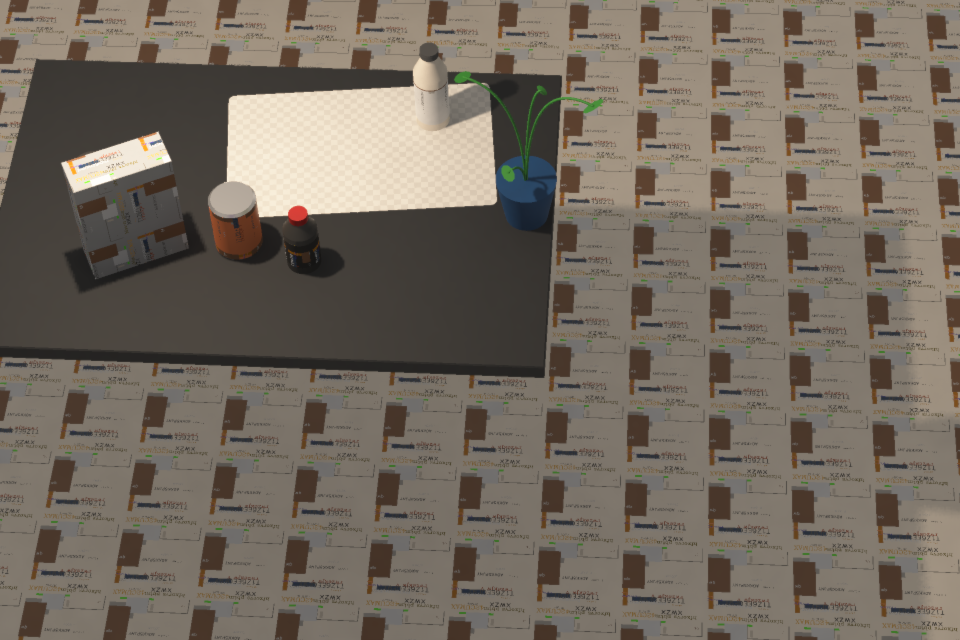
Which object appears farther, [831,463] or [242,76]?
[831,463]

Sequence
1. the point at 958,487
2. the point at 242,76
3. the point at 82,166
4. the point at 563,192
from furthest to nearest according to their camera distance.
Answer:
1. the point at 563,192
2. the point at 958,487
3. the point at 242,76
4. the point at 82,166

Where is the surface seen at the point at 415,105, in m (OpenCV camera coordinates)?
(-0.104, -0.346, 3.768)

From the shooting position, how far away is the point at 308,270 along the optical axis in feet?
11.85

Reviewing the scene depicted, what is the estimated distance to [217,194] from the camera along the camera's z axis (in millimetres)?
3575

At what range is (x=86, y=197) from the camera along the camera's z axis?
11.394 feet

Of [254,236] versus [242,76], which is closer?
[254,236]

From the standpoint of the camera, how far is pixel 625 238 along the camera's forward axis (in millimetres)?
4696

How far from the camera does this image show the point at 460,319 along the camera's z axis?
11.673 ft

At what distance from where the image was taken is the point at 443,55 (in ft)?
16.44

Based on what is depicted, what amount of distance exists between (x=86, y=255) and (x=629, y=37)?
5.751ft

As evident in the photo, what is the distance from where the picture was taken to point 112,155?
11.468ft

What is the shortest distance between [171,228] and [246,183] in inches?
7.15

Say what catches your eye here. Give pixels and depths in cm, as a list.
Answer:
- box (126,204): 352.0 cm
- can (235,220): 355.7 cm

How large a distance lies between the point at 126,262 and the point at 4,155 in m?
1.35

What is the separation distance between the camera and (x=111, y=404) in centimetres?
448.3

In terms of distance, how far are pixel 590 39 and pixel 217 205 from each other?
1.66 meters

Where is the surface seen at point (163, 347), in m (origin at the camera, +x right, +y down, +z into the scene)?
(-0.480, 0.042, 3.540)
